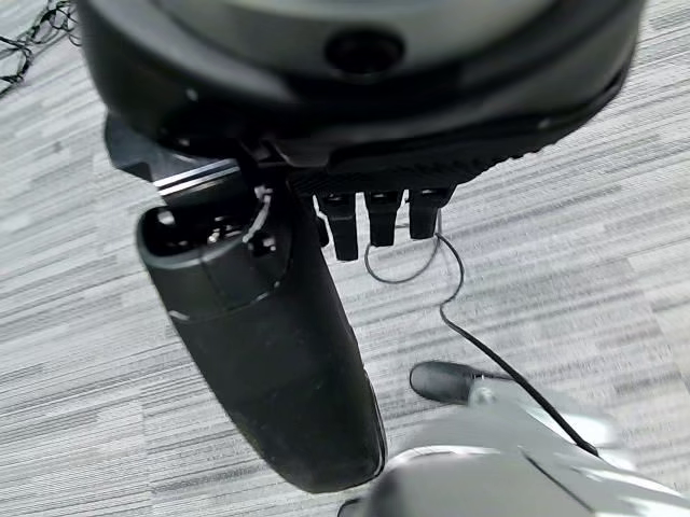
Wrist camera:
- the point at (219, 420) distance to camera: 64.9 cm.
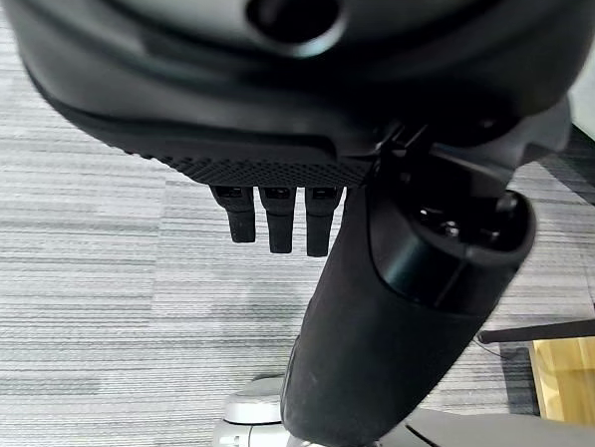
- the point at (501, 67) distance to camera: 4.7 cm.
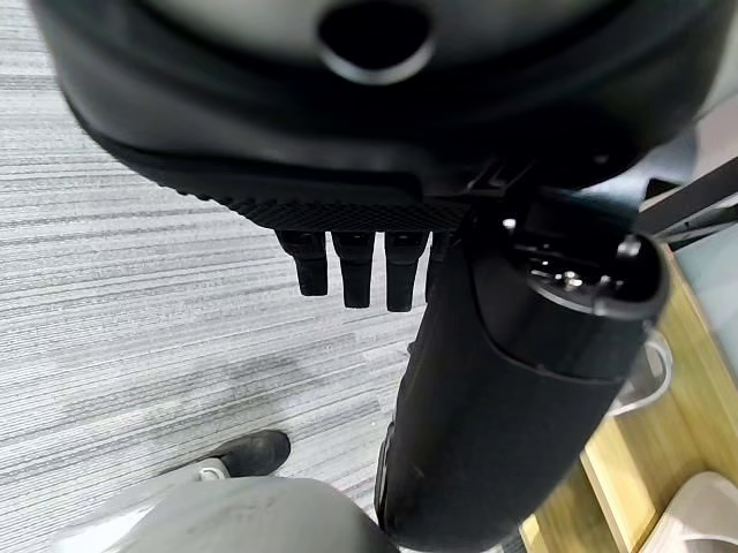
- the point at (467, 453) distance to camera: 7.2 cm.
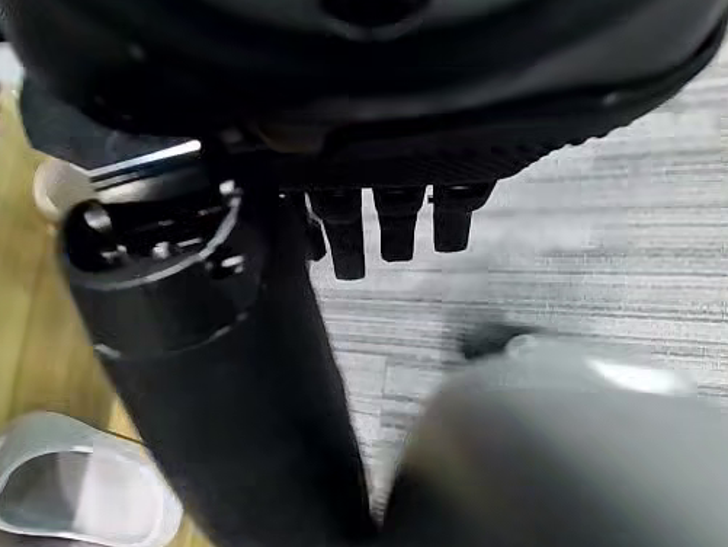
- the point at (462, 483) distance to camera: 11.1 cm.
